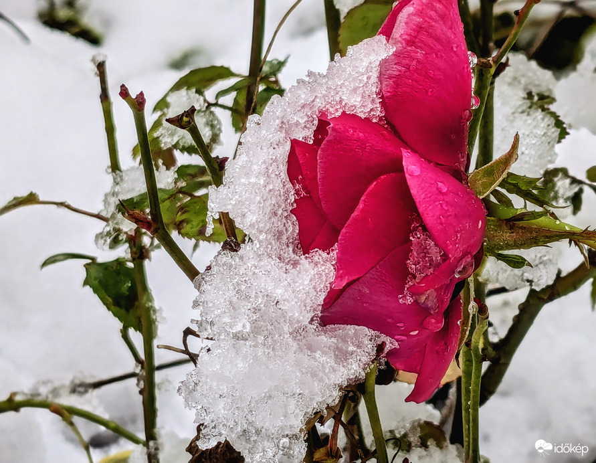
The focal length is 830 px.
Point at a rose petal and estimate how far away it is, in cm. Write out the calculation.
Pixel: (353, 162)
Edge pixels: (328, 216), (374, 122)
Size in pixels = √((374 − 328)² + (216 − 122)²) = 105 px
Physical size ≈ 2.1 cm
Depth = focal length × physical size ÷ size in pixels = 830 × 2.1 ÷ 105 = 16.6 cm
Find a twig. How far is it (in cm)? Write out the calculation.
Pixel: (153, 186)
Edge pixels: (125, 85), (190, 280)
Size in pixels = √((190 − 125)² + (280 − 85)²) = 206 px
Physical size ≈ 4.9 cm
Depth = focal length × physical size ÷ size in pixels = 830 × 4.9 ÷ 206 = 19.7 cm
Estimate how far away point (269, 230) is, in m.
0.183
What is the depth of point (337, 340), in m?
0.187
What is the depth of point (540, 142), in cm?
29.3
